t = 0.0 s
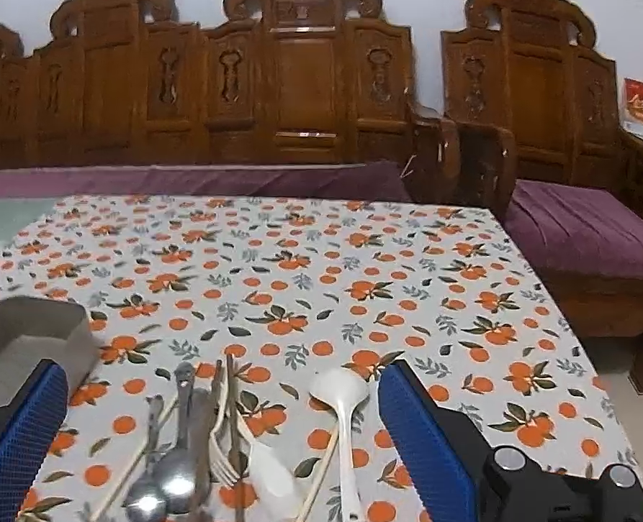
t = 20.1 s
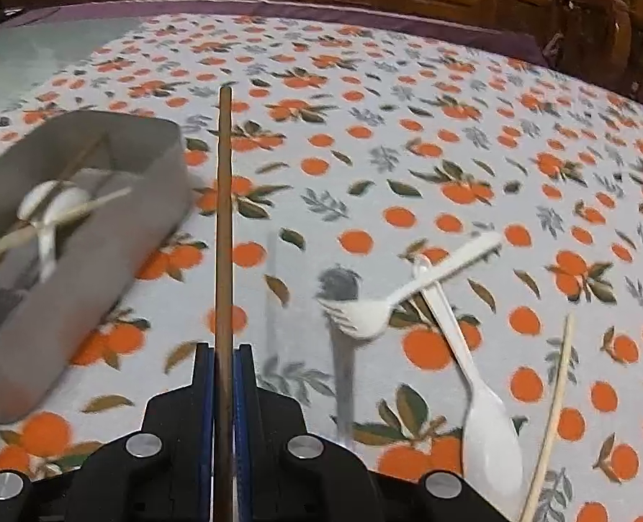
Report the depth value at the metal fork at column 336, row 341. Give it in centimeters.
22.5 centimeters
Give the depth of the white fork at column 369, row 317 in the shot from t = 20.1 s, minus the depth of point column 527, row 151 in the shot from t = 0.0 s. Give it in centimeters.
-113.4 centimeters
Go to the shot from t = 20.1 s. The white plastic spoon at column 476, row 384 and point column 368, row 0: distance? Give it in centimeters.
120.6 centimeters
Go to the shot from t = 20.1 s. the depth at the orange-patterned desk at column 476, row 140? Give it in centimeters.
38.2 centimeters
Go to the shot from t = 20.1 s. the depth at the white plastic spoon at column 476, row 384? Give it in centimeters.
19.6 centimeters
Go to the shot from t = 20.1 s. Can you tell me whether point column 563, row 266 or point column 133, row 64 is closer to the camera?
point column 563, row 266
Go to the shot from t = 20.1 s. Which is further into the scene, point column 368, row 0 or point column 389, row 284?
point column 368, row 0
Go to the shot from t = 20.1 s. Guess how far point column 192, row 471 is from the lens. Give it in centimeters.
7.3 centimeters
